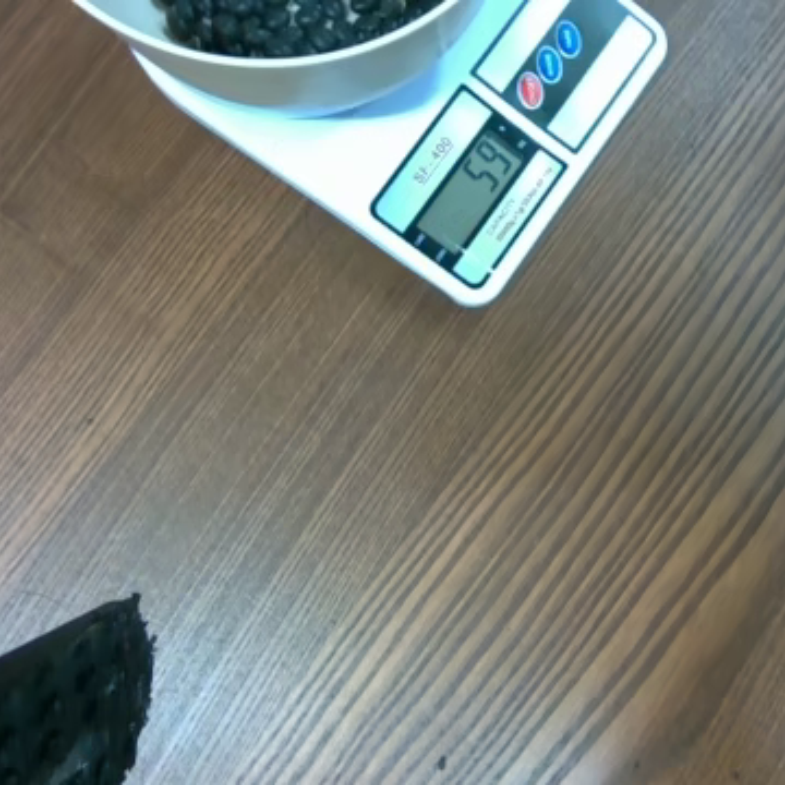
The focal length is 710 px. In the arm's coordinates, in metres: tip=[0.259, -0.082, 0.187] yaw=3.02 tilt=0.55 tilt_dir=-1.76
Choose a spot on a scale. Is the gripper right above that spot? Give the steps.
Scale: at (445, 166)
Spot straight below the gripper: (472, 521)
Offset right in the picture ≈ -0.013 m
Offset up in the picture ≈ 0.144 m
Picture right, in the arm's axes = (cos(yaw), sin(yaw)) = (cos(3.02), sin(3.02)) = (-0.993, 0.121)
Picture up, in the arm's axes = (-sin(yaw), cos(yaw)) = (-0.121, -0.993)
Move = offset right × picture right + offset up × picture up = -0.013 × (-0.993, 0.121) + 0.144 × (-0.121, -0.993) = (-0.005, -0.145) m
New position = tip + move = (0.259, -0.082) + (-0.005, -0.145) = (0.254, -0.227) m
Distance to move = √((-0.005)² + (-0.145)²) = 0.145 m
Lined up (within 0.02 m)? 0.145 ≥ 0.02, so no
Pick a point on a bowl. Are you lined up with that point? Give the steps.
Bowl: at (310, 86)
Spot straight below the gripper: (472, 521)
Offset right in the picture ≈ -0.052 m
Offset up in the picture ≈ 0.140 m
Picture right, in the arm's axes = (cos(yaw), sin(yaw)) = (cos(3.02), sin(3.02)) = (-0.993, 0.121)
Picture up, in the arm's axes = (-sin(yaw), cos(yaw)) = (-0.121, -0.993)
Move = offset right × picture right + offset up × picture up = -0.052 × (-0.993, 0.121) + 0.140 × (-0.121, -0.993) = (0.035, -0.145) m
New position = tip + move = (0.259, -0.082) + (0.035, -0.145) = (0.294, -0.227) m
Distance to move = √(0.035² + (-0.145)²) = 0.149 m
Lined up (within 0.02 m)? 0.149 ≥ 0.02, so no
